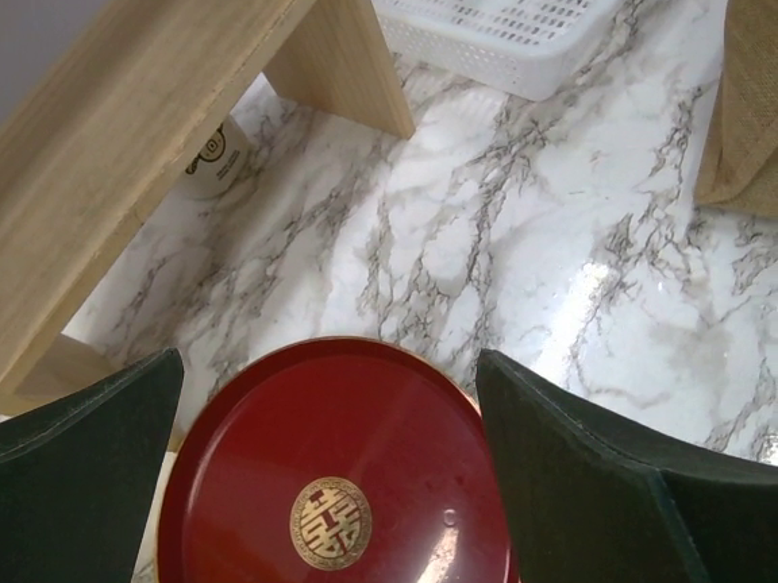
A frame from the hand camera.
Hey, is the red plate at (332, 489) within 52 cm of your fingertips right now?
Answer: Yes.
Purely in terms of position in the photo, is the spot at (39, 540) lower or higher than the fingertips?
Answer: Lower.
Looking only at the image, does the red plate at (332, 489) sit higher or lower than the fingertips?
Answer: Lower.
